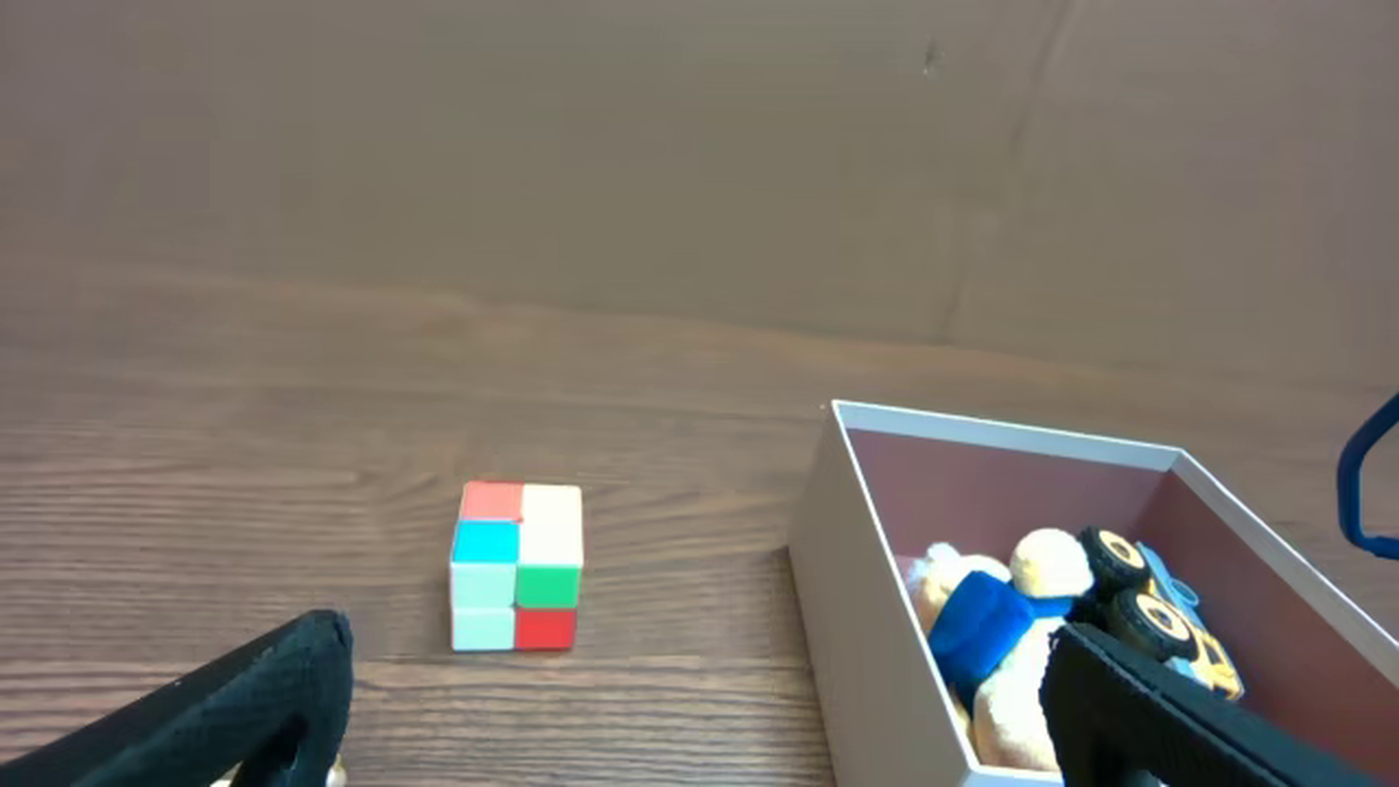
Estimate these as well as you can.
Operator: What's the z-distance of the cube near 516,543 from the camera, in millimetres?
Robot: ~277 millimetres.
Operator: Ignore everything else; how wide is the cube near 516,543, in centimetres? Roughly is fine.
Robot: ~5 centimetres.
